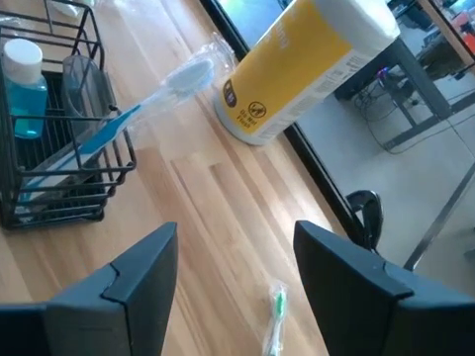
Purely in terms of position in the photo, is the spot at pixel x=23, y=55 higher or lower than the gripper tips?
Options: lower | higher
higher
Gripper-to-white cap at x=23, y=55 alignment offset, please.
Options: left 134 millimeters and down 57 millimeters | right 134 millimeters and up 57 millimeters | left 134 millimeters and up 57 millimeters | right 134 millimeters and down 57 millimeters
left 134 millimeters and up 57 millimeters
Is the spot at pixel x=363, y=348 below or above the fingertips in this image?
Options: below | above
below
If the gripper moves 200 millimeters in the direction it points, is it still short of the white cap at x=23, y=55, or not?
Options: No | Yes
No
